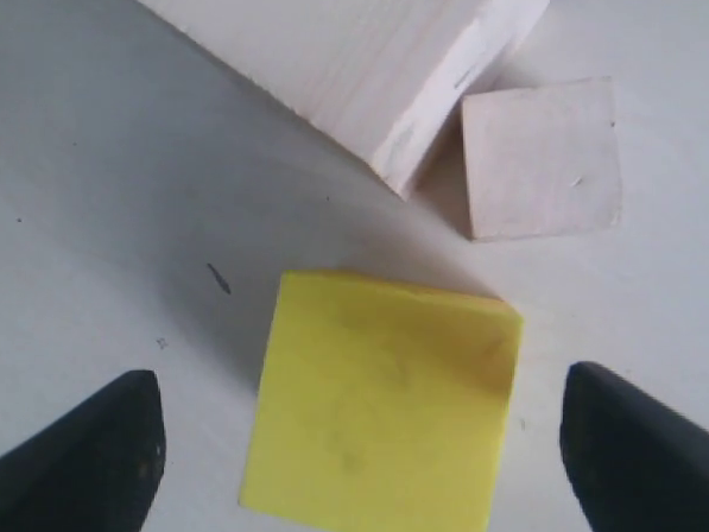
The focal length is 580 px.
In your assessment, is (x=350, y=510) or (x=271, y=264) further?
(x=271, y=264)

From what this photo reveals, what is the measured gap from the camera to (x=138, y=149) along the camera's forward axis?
0.725 feet

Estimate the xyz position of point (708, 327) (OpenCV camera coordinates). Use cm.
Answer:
(10.9, 1.9, 18.3)

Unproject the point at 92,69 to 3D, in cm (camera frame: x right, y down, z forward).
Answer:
(-10.1, -7.6, 22.5)

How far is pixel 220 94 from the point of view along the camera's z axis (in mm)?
214

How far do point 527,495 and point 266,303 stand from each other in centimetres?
10.8

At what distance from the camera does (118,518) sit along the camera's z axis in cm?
10.2

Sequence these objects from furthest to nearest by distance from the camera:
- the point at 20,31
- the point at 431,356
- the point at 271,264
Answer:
1. the point at 20,31
2. the point at 271,264
3. the point at 431,356

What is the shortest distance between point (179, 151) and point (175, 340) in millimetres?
70

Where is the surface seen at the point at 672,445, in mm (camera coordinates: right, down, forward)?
(45, 26, 85)

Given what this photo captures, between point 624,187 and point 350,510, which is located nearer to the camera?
point 350,510

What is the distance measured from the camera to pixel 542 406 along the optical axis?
0.193 metres

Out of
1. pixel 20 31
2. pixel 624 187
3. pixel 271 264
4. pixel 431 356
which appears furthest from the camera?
pixel 20 31

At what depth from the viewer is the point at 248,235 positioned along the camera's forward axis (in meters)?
0.212

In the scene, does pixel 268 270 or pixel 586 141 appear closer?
pixel 586 141

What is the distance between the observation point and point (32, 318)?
230 millimetres

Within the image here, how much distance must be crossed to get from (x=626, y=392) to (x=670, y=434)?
14 millimetres

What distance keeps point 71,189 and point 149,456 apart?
149mm

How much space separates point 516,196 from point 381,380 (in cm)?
6.0

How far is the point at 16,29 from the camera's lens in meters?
0.231

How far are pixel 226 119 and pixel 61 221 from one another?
0.252 ft

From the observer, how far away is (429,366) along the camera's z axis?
0.140 meters

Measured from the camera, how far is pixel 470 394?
138 millimetres
